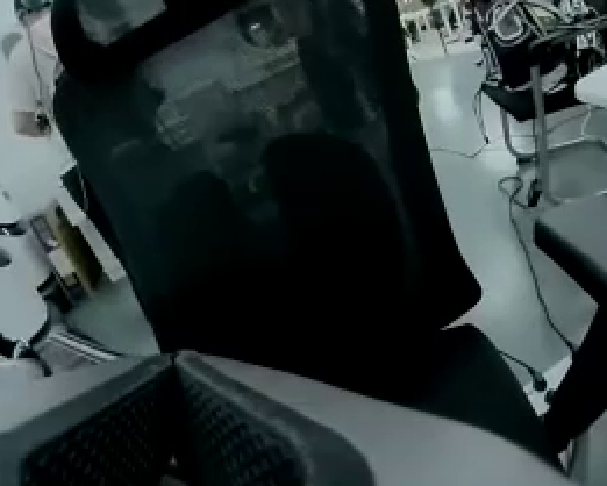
<question>backrest visible?</question>
<answer>yes</answer>
<question>Tell me if point (5, 143) is beyond 4 meters from the camera.</question>
<answer>no</answer>
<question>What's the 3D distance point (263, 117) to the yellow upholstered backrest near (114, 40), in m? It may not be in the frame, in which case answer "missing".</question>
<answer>missing</answer>
